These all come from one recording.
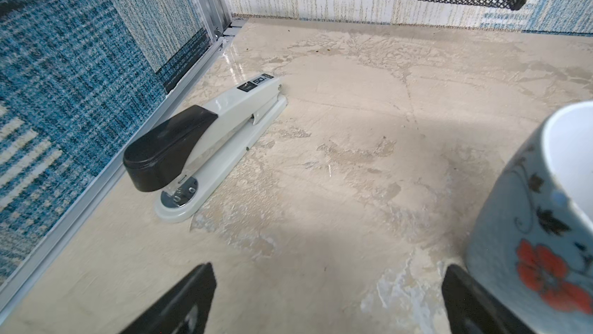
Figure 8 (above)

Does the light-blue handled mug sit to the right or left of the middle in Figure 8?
right
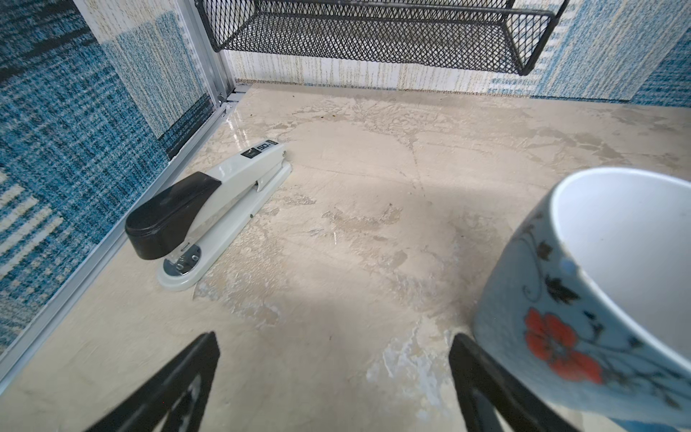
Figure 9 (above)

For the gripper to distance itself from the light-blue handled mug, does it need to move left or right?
left
